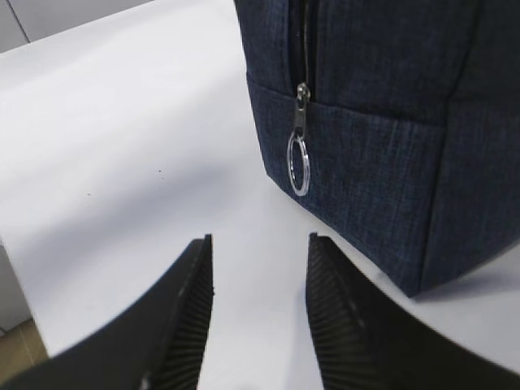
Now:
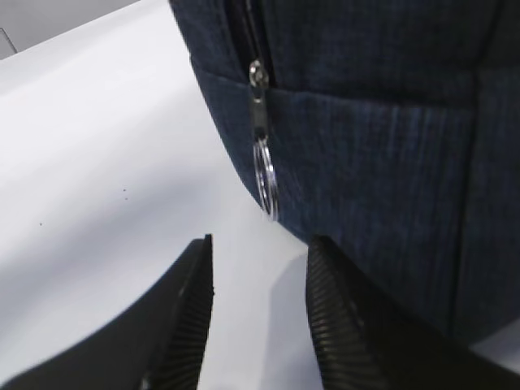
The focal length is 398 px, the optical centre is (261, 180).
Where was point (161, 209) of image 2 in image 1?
[195, 188]
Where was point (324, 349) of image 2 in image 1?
on the gripper
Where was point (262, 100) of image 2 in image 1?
[303, 109]
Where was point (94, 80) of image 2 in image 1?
[119, 74]
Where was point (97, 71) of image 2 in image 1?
[121, 66]
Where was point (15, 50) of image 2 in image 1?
[27, 39]
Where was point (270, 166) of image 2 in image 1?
[306, 155]
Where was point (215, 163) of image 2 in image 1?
[239, 155]
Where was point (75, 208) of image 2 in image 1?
[119, 184]
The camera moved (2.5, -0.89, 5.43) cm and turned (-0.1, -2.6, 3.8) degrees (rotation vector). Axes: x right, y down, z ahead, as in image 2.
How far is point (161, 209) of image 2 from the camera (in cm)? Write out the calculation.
Same point in image 1: (195, 188)
Lens distortion: small
Without the rotation = (195, 188) rotated by (0.1, 2.6, -3.8) degrees = (214, 191)
Shift in x = 214 − 161 = 53 px
Pixels from centre = 214 − 261 = -47 px
Depth = (focal length × move right − pixels from centre × move ahead) ÷ shift = (398 × 2.5 − (-47) × 5.43) ÷ 53 = (995 − (-255.21)) ÷ 53 = 1250.21 ÷ 53 = 23.6 cm
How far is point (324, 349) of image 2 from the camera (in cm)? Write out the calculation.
Same point in image 1: it moves with the camera, so can't triangulate
Estimated depth ≈ 10.0 cm
